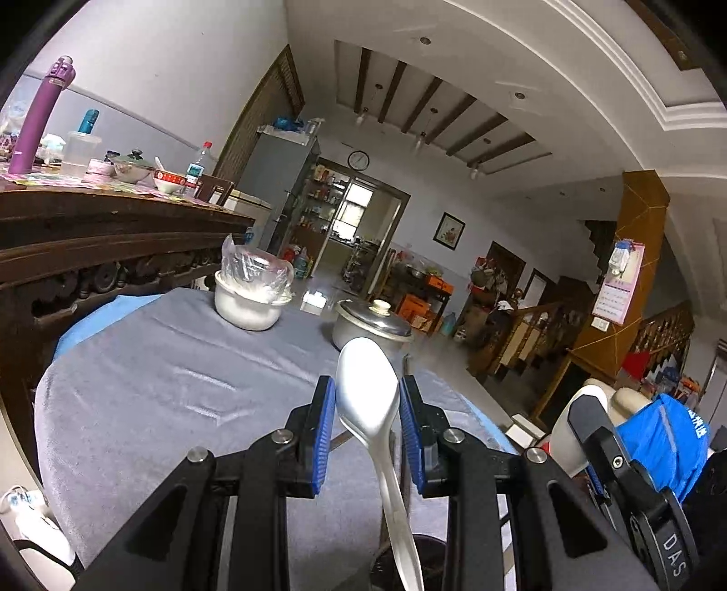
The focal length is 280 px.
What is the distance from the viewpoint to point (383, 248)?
481.8 centimetres

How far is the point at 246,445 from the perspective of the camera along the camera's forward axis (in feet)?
0.91

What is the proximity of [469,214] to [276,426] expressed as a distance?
5.24 meters

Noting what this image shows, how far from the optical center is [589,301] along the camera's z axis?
402.2 centimetres

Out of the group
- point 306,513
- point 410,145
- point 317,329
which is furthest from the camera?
point 410,145

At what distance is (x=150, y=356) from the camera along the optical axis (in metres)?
0.32

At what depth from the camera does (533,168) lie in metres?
2.76

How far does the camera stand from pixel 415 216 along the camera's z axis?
15.409ft

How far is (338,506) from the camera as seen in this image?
0.25 m

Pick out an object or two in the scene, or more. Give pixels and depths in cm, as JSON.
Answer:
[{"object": "white spoon", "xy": [366, 400], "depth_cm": 11.9}]

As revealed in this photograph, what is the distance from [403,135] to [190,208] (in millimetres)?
4212

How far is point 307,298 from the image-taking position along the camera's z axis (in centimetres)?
341.8

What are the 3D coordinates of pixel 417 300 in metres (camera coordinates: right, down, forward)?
(0.895, -0.188, 4.512)

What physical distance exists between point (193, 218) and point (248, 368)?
40.7 centimetres

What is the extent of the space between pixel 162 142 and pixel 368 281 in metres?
4.06

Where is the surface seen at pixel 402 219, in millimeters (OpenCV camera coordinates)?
(691, -1634, 4698)

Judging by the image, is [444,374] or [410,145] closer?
[444,374]

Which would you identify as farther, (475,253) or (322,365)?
(475,253)
